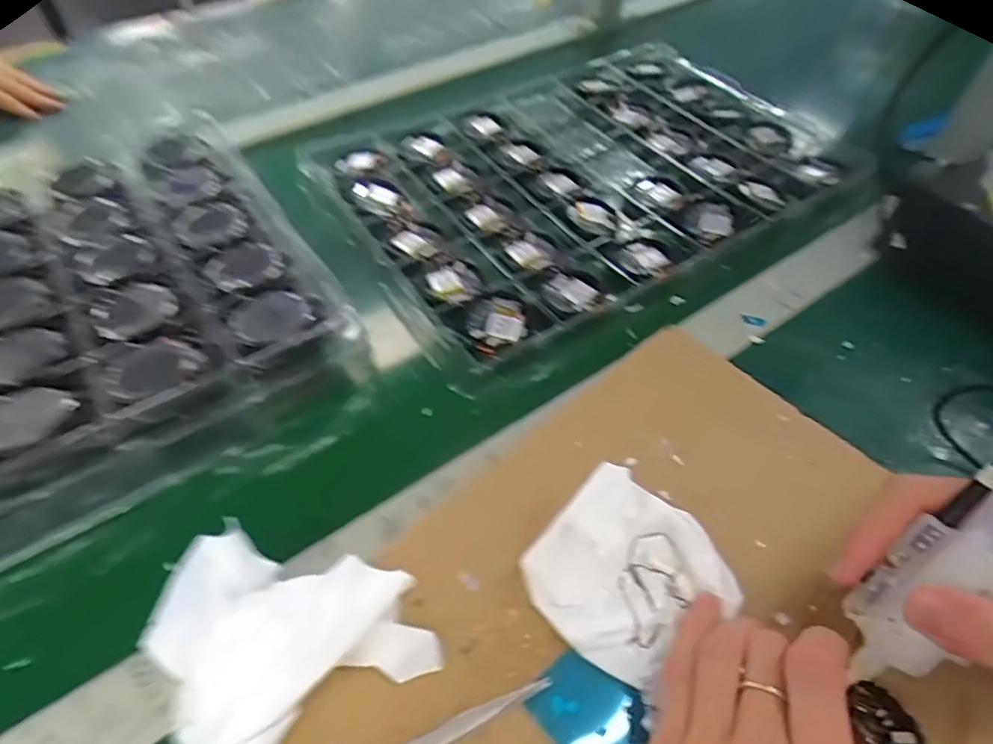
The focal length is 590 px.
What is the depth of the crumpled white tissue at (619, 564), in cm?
28.8
